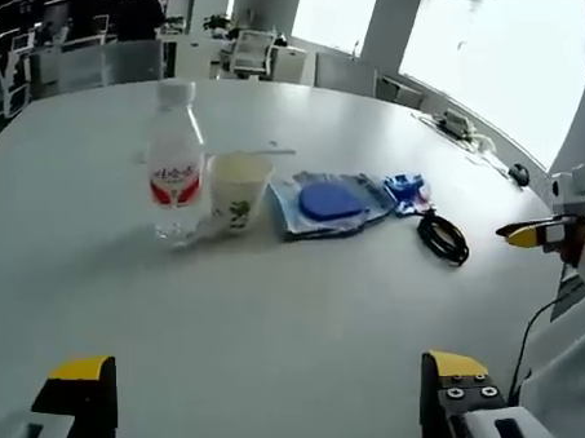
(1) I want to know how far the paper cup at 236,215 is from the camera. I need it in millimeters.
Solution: 296 millimeters.
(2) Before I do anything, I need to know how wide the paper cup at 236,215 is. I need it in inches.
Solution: 2.2 inches.
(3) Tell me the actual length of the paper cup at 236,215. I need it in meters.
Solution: 0.094 meters.
